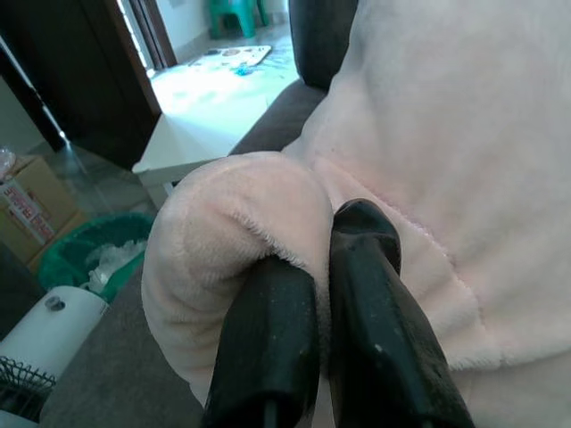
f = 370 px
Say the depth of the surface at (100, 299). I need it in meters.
0.533 m.
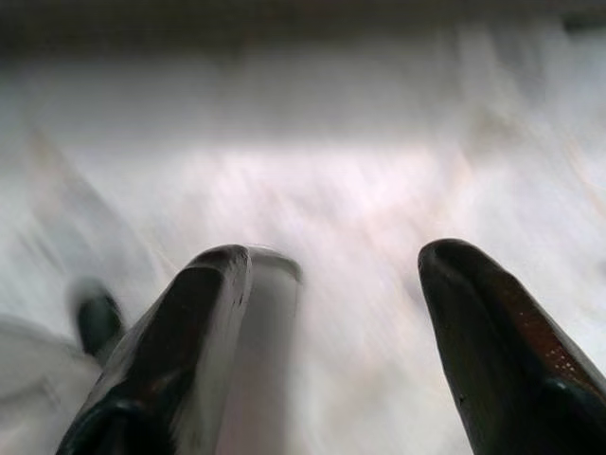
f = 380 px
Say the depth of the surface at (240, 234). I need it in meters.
0.629 m.
